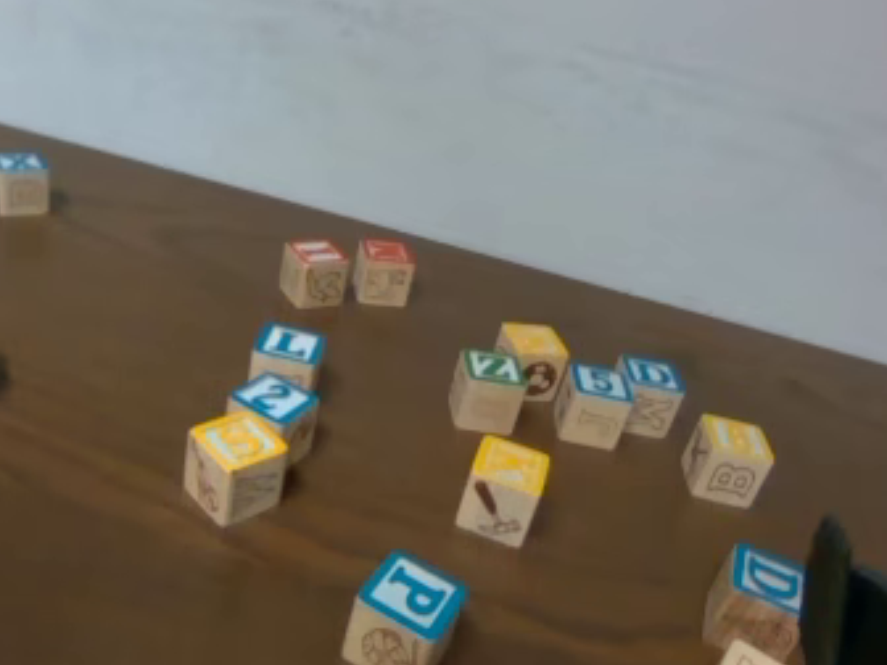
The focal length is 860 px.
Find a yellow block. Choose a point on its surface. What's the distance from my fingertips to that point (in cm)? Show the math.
Where the fingertips would meet: pixel (365, 659), depth ≈ 9.5 cm
Yellow block: pixel (513, 465), depth ≈ 36.0 cm
Forward = object depth - fingertip depth = 36.0 - 9.5 = 26.5 cm
Right of the fingertips ≈ 6.2 cm
Down from the fingertips ≈ 1.6 cm
Distance = sqrt(forward^2 + right^2 + down^2) = sqrt(26.5^2 + 6.2^2 + 1.6^2) = 27.3 cm
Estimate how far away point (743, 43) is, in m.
0.511
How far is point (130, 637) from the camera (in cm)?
28.9
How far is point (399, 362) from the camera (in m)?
0.469
